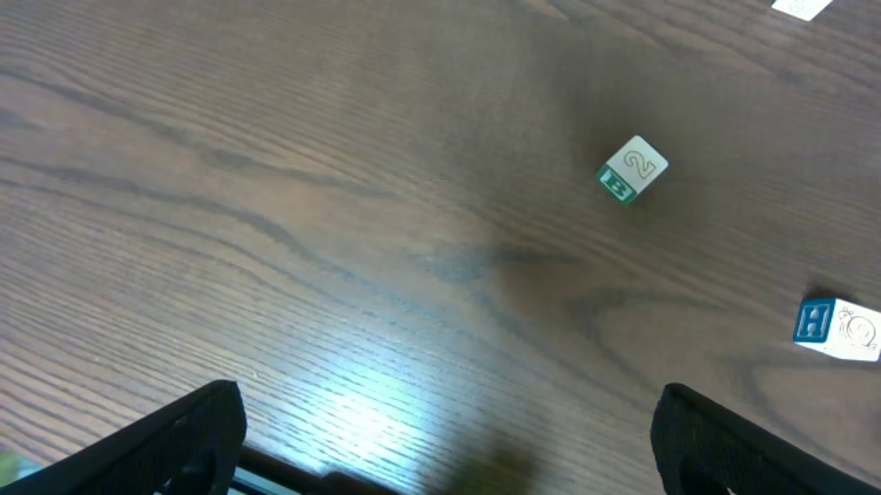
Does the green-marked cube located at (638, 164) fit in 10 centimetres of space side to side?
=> Yes.
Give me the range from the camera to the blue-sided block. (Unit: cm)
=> 28.8 centimetres.
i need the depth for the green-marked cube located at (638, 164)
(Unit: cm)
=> 29.6 centimetres.
